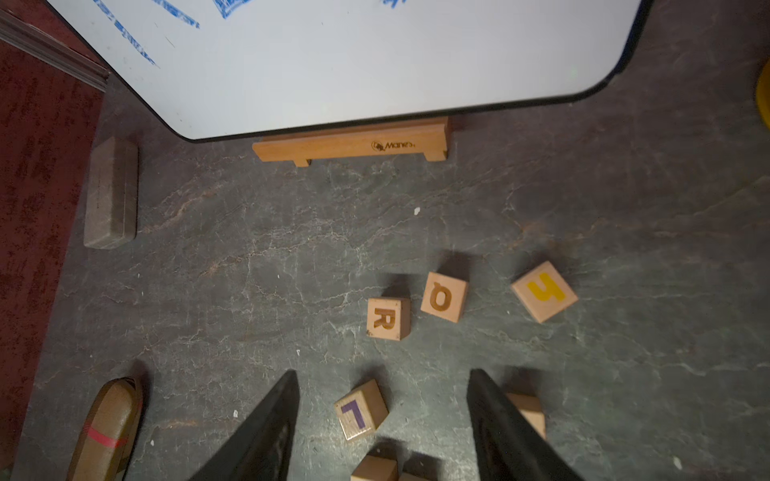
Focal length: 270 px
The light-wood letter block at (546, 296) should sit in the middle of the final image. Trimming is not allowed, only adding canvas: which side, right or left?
right
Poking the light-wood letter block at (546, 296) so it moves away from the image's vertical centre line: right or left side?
left
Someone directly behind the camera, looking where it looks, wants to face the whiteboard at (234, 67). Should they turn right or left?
left
